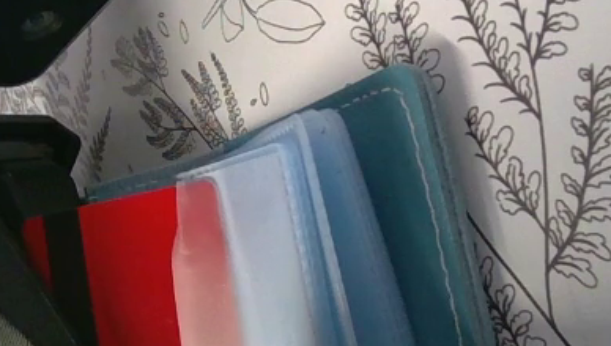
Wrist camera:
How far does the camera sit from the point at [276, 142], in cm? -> Its depth is about 10.5 cm.
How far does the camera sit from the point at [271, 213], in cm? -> Its depth is about 10.8 cm.
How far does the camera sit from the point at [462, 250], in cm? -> Its depth is about 9.3 cm.
